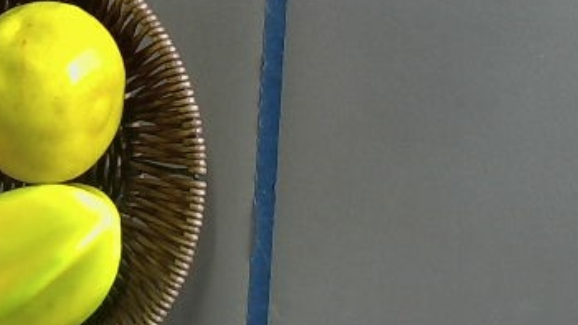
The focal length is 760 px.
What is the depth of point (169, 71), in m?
0.332
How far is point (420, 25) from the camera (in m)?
0.363
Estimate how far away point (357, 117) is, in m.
0.366
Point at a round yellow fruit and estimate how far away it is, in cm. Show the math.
Location: (43, 73)
Endpoints: (37, 2), (50, 181)
Apparent size = sqrt((50 - 37)^2 + (181 - 2)^2) = 179 px
Actual size: about 7.5 cm
Depth = focal length * actual size / apparent size = 760 * 7.5 / 179 = 31.8 cm
